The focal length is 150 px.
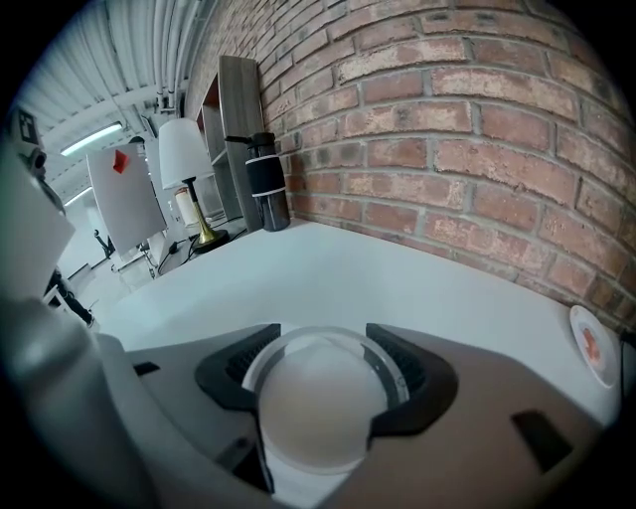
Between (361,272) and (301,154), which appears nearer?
(361,272)

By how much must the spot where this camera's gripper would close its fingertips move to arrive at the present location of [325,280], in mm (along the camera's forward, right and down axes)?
(108, 12, -13)

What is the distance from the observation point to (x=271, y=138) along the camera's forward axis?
0.30 m

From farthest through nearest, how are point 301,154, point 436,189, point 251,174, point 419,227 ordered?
1. point 301,154
2. point 251,174
3. point 419,227
4. point 436,189

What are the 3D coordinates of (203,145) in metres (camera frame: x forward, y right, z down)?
(0.299, -0.331, -0.299)

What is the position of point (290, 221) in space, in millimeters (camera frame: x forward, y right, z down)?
(421, -90, -91)

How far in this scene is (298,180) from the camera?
405 mm

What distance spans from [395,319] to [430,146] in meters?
0.25

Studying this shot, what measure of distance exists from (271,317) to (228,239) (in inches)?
15.07

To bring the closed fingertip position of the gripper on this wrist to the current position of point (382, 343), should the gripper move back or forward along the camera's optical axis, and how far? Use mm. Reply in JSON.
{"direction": "back", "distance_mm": 27}

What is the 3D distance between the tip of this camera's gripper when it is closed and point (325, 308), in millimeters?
68

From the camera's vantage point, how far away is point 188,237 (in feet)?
1.67

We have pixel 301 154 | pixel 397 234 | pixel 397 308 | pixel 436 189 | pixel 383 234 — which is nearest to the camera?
pixel 397 308

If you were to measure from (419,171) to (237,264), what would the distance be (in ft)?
1.20

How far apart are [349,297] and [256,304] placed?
121mm

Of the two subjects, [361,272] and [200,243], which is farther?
[200,243]

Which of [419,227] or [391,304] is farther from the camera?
[419,227]

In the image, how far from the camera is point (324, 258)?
0.26 m

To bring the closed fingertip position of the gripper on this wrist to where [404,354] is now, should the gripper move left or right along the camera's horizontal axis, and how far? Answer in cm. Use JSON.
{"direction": "right", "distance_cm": 4.8}

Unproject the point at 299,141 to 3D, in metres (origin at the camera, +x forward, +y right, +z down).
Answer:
(0.337, -0.058, -0.290)

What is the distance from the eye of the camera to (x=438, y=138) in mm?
155

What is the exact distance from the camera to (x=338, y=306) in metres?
0.17

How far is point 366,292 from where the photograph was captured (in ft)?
0.61

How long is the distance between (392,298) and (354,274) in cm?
6.5

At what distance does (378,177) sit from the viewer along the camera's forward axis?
0.832 feet

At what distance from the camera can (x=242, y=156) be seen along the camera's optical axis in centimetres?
38.0

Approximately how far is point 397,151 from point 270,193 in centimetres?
28.6
